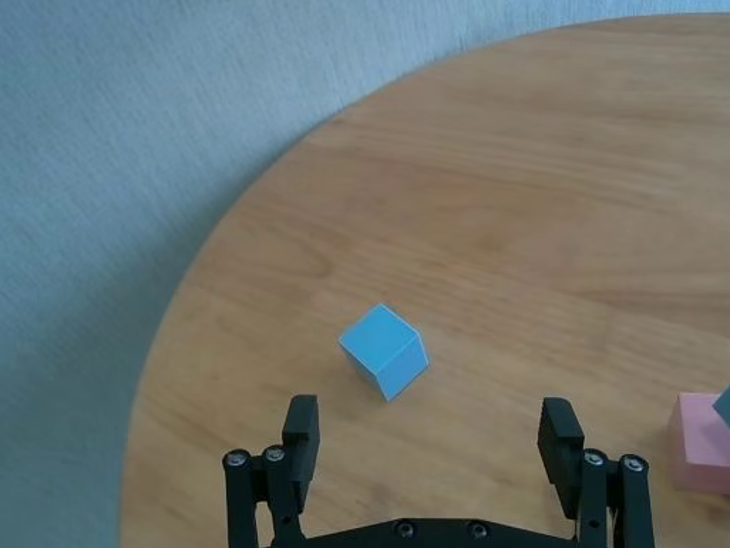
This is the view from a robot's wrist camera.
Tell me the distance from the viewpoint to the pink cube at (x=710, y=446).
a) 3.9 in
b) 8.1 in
b)

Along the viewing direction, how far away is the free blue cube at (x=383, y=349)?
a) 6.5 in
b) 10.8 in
b)

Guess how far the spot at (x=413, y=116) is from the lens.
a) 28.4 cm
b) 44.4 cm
b)

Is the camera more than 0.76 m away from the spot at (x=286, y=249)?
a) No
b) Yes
a)

